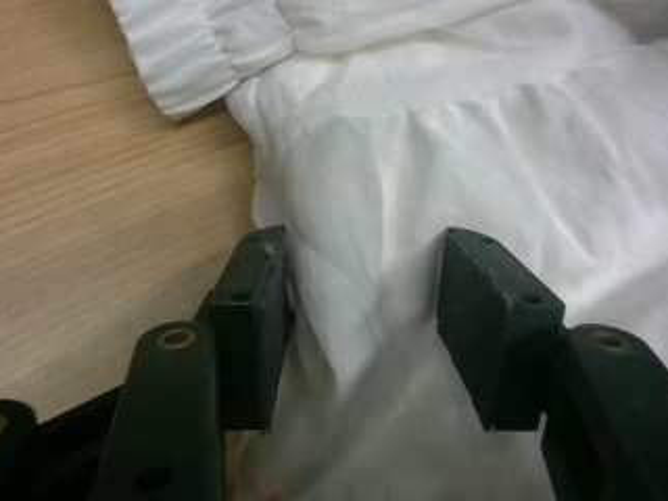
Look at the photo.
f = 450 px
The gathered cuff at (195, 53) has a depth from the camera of 4 inches.
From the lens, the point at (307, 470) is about 4 inches away.
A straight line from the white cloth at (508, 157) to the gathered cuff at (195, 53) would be 4 inches long.
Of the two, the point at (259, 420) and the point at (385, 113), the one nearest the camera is the point at (259, 420).
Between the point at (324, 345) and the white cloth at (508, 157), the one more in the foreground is the point at (324, 345).
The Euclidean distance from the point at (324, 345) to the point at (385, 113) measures 3 inches.
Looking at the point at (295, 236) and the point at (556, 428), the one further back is the point at (295, 236).
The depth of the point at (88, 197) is 5 inches.
